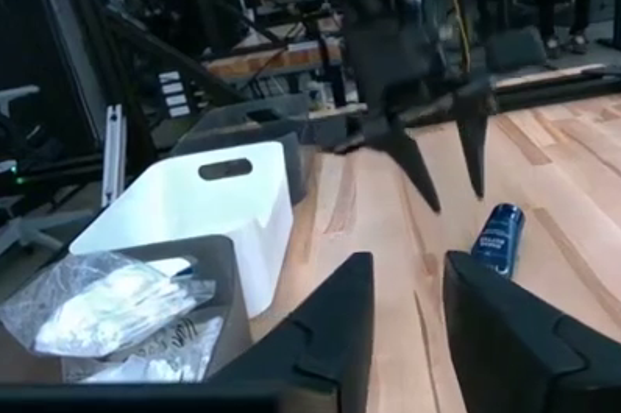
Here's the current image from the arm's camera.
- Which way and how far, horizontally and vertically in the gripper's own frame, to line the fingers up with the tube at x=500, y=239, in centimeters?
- Right 8.8 cm, down 11.2 cm.
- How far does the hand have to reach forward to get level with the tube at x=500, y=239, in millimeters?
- 261 mm.
